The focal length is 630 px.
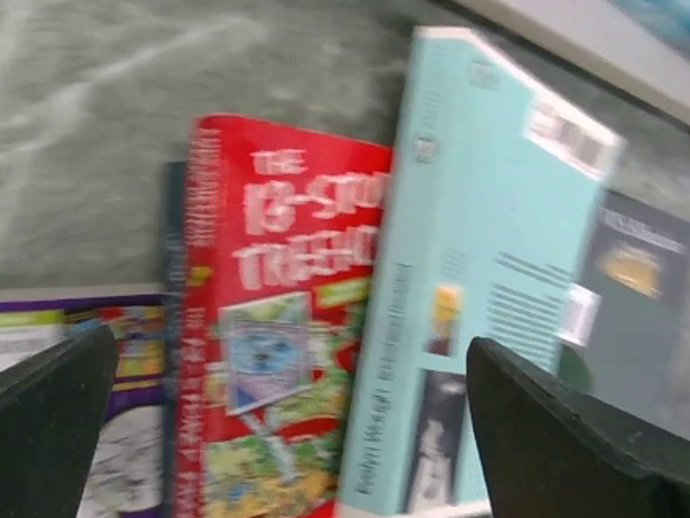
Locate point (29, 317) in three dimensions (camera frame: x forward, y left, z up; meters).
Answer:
(0.213, 0.110, -0.020)

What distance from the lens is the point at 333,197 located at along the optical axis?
24.0cm

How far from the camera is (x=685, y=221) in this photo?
1.486ft

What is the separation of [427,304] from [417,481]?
0.070 meters

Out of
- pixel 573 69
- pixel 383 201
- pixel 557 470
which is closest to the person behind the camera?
pixel 557 470

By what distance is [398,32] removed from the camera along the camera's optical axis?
1.037 ft

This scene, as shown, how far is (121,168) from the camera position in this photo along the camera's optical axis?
24.8 centimetres

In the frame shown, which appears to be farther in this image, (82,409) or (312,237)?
(312,237)

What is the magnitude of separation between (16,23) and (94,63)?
0.096 feet

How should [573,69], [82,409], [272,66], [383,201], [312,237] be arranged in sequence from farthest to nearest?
1. [573,69]
2. [272,66]
3. [383,201]
4. [312,237]
5. [82,409]

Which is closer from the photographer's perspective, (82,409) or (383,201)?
(82,409)

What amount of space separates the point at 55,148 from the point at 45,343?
0.241 ft

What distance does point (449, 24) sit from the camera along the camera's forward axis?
0.334m

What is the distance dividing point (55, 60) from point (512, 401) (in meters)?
0.205

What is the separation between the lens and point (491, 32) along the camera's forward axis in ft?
1.153

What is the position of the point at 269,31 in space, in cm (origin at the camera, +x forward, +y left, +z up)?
(27.7, 3.3, 10.0)

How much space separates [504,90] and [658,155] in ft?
0.781

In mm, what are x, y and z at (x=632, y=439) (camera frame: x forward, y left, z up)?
(87, -39, -25)

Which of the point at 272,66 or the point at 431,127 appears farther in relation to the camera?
the point at 272,66

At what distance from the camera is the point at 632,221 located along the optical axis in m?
0.415

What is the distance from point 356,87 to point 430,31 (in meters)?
0.060

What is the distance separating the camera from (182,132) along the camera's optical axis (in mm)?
260

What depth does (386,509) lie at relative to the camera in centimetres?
23.0
